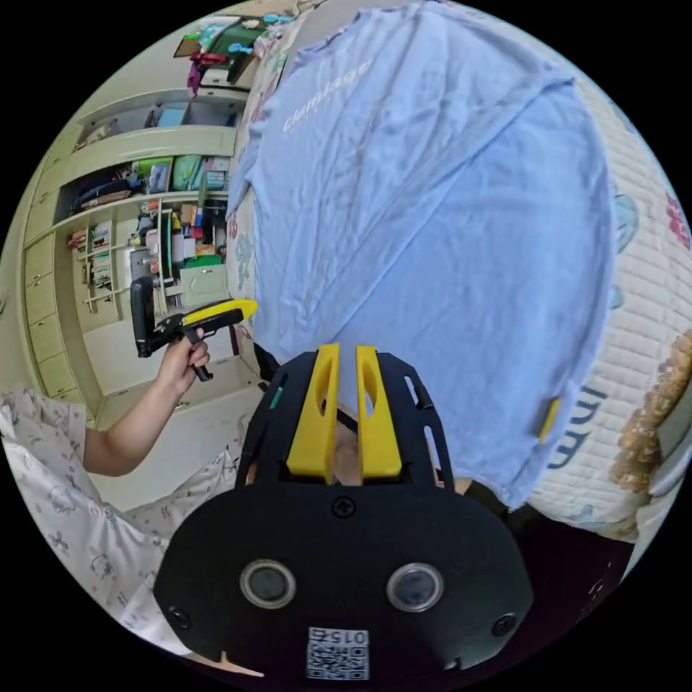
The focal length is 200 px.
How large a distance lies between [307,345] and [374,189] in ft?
0.894

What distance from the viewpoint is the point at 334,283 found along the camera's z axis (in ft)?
0.944

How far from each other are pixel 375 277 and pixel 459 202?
0.427 feet

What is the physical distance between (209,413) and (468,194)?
3.031 metres

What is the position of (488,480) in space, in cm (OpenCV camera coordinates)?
(18.3, 16.5, 19.4)

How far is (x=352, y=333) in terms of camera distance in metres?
0.291

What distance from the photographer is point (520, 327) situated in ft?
0.463

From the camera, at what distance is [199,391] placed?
2.663 metres

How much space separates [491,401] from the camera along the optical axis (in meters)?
0.175

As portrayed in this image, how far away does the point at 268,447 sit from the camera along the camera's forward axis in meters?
0.065

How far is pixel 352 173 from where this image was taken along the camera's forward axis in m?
0.211

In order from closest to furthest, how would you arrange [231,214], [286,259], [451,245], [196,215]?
[451,245] → [286,259] → [231,214] → [196,215]

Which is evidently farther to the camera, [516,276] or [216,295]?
[216,295]

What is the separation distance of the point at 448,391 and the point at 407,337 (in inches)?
3.12

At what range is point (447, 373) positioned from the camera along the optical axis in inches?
8.28

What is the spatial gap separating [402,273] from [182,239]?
326.3 centimetres

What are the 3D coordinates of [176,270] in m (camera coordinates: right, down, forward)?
(-2.321, -1.107, 2.045)

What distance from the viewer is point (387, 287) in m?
0.238

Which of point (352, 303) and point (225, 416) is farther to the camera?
point (225, 416)

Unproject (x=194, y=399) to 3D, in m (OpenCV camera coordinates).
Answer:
(-2.239, 0.696, 2.454)

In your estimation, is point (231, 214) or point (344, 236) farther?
point (231, 214)

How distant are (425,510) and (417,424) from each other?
35mm

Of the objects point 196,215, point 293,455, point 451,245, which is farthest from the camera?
point 196,215
